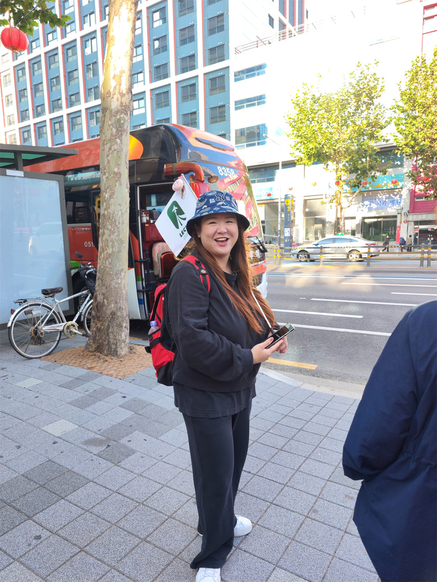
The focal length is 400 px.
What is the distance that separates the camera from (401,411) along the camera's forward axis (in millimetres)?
1170

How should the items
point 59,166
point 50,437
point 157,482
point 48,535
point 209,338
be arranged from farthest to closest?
point 59,166, point 50,437, point 157,482, point 48,535, point 209,338

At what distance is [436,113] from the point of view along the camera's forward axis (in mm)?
22875

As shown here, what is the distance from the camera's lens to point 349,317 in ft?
27.8

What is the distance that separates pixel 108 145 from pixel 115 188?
580 millimetres

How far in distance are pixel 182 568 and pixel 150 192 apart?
222 inches

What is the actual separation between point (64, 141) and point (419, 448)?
5287cm

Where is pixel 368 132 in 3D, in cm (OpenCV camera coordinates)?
(958, -1013, 2525)

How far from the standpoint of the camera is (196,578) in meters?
1.96

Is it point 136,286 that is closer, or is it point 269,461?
point 269,461

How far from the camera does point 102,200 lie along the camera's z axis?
5.24 meters

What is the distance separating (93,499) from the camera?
2.57 metres

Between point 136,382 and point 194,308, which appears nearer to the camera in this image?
point 194,308

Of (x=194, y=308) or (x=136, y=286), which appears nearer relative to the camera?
(x=194, y=308)

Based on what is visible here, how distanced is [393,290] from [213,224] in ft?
35.6

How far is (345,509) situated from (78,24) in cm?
5224

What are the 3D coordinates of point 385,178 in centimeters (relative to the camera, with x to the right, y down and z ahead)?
(1337, -899, 3162)

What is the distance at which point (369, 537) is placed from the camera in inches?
51.4

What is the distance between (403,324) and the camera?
1.18 m

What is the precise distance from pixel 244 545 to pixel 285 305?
802 centimetres

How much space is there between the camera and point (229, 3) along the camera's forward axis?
112 ft

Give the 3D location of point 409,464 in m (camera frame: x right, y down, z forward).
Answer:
(0.58, 0.53, 1.19)

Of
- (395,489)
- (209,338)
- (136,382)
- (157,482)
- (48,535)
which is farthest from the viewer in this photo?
(136,382)
